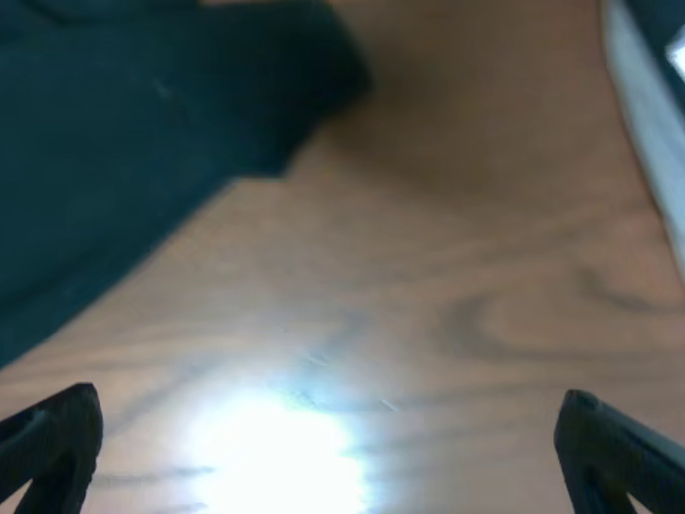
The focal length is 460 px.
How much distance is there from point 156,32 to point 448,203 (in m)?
0.190

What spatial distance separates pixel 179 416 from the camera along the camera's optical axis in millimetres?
258

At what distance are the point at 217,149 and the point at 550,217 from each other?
0.617 ft

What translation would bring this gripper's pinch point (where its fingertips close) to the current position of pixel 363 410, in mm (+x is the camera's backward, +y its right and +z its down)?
(-163, 15, 51)

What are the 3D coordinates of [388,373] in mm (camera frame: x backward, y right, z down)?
(-258, 25, 64)

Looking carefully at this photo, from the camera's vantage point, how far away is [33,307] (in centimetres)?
25.7

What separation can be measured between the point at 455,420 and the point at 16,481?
0.227 metres

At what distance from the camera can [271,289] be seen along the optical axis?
0.258m

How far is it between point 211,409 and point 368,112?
0.188 m

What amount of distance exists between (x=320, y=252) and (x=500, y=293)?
102 mm

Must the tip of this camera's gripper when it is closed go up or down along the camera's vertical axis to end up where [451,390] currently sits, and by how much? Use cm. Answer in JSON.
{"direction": "down", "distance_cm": 3.9}

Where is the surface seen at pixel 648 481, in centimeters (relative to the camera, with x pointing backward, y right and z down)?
(-7.1, 4.6, 3.4)

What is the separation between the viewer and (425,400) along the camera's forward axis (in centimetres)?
25.8

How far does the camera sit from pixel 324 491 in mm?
258

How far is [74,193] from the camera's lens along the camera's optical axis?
0.840 ft

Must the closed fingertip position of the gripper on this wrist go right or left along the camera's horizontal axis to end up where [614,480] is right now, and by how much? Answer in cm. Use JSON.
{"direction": "right", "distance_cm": 4.9}

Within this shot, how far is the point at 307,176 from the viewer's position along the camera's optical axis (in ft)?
0.845

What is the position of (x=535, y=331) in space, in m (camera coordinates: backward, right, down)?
(-0.258, 0.106, 0.041)

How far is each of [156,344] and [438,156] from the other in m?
0.190

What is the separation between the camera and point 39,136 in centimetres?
25.6

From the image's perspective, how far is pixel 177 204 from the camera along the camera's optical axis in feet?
0.843

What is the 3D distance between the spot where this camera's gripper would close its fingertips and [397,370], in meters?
0.169
